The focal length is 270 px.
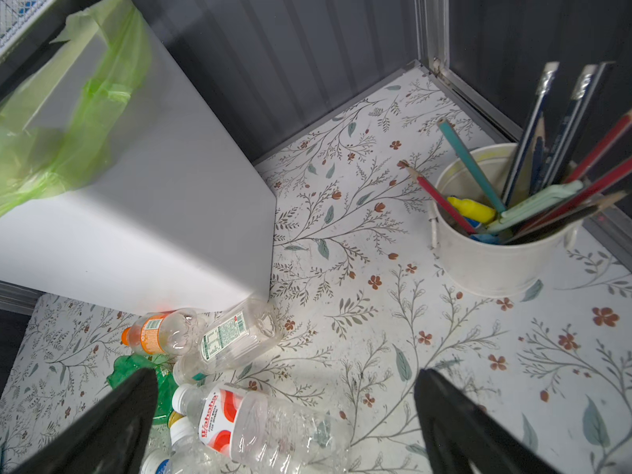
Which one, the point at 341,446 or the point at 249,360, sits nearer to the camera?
the point at 341,446

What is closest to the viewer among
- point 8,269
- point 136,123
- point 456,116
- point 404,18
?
point 136,123

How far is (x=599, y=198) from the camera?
0.183 metres

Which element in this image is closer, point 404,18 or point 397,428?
point 397,428

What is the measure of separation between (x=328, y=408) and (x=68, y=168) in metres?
0.323

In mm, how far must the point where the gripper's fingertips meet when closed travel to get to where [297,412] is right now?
266

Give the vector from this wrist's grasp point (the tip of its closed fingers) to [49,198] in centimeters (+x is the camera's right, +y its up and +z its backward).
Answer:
(-16.7, 7.3, -6.3)

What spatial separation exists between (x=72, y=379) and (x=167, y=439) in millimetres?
307

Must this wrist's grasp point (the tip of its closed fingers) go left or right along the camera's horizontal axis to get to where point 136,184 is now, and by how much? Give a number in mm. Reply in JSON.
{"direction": "left", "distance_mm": 141}

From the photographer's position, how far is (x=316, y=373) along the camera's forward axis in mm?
329

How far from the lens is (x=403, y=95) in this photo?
1.555 feet

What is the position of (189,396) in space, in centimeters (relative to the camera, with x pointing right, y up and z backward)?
(-16.4, -19.3, -33.1)

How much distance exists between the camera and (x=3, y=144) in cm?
12.8

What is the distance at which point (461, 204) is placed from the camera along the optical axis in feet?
0.830

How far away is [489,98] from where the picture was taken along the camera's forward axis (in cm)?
45.3

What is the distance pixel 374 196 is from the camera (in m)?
0.408

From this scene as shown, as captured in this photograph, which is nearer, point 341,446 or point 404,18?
point 341,446

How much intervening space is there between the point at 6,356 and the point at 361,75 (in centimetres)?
110.9

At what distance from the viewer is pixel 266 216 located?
430mm

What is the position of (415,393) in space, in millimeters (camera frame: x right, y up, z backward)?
(35, -53, -102)

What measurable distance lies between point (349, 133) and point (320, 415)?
1.347 feet

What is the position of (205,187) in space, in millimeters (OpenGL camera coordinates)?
(-130, 54, -295)

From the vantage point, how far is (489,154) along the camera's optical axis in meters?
0.251

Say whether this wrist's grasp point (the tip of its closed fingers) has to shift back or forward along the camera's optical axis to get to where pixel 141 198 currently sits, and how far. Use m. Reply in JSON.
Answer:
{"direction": "forward", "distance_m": 0.117}

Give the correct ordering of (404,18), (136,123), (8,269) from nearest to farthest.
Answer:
(136,123) < (8,269) < (404,18)

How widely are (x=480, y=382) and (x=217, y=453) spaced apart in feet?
0.995

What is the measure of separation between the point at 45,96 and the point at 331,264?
12.94 inches
